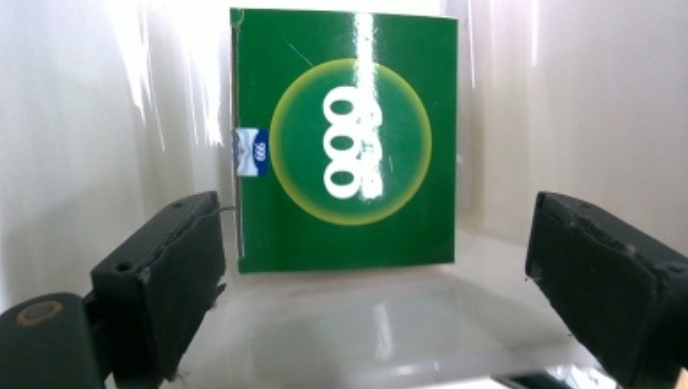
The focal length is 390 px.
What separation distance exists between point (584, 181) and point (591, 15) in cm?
9.6

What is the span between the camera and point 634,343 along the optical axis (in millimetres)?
67

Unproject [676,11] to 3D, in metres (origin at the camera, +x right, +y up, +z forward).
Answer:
(0.197, 0.109, 0.226)

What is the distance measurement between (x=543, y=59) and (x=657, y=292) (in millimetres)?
192

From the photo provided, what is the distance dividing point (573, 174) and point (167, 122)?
0.229 m

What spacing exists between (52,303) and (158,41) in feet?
0.539

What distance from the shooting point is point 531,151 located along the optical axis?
22.1cm

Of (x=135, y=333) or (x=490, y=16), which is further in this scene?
(x=490, y=16)

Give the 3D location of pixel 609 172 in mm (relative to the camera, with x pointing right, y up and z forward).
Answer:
(159, 13, 229)

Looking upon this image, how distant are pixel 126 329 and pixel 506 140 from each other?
0.682 feet

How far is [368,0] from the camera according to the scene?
0.199m

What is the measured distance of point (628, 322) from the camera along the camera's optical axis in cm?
6.8

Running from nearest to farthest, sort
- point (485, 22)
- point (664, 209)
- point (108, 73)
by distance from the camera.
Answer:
point (108, 73) → point (485, 22) → point (664, 209)

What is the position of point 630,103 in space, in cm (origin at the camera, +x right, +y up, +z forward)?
(17.1, 5.4, 22.7)

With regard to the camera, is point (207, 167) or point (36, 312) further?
point (207, 167)

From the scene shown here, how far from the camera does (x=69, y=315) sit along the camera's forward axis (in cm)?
5.9

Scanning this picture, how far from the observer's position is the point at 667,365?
0.218 feet

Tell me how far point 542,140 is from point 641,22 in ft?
0.303

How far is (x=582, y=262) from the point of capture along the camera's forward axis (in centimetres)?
7.9

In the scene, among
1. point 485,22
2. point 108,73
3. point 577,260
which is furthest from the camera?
point 485,22

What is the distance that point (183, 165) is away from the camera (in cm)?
19.6

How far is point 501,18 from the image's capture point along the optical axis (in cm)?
21.1

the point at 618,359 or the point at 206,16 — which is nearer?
the point at 618,359
